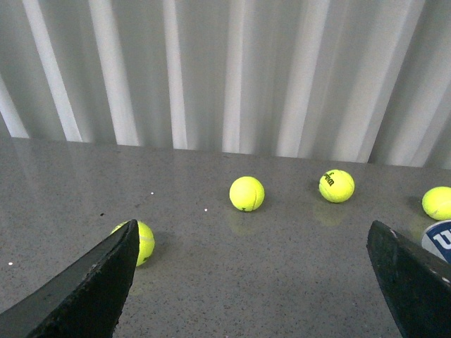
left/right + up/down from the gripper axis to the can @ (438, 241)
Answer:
Right 11.3 inches / down 8.1 inches.
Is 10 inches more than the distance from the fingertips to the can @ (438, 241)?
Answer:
No.
